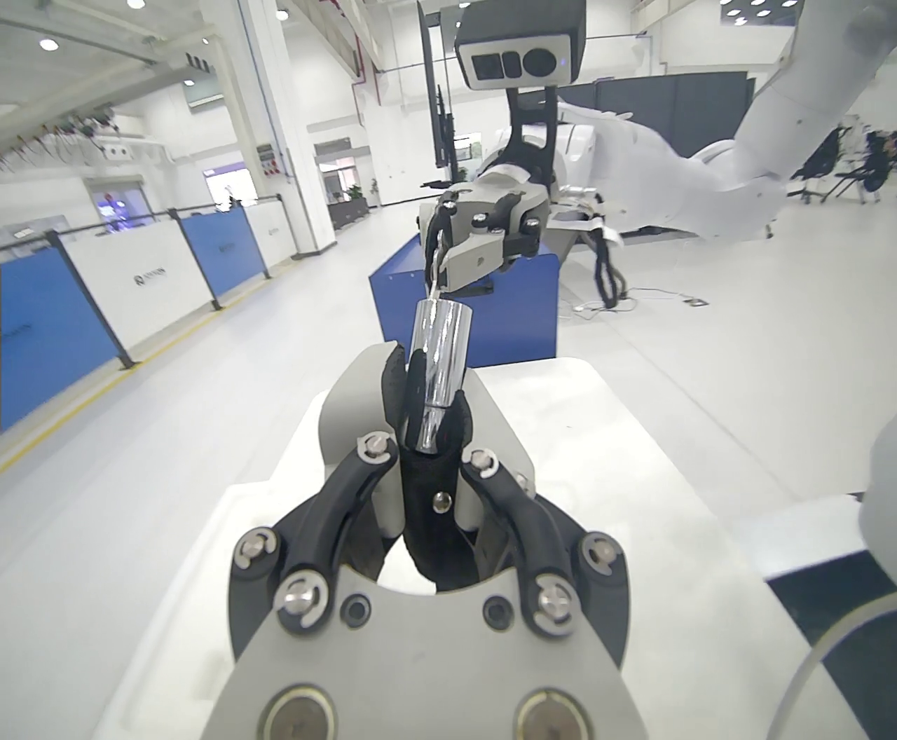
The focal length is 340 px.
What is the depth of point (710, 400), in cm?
143.8
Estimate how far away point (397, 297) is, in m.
0.759
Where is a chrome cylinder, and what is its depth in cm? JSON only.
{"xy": [438, 371], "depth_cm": 11.3}
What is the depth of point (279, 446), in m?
1.617
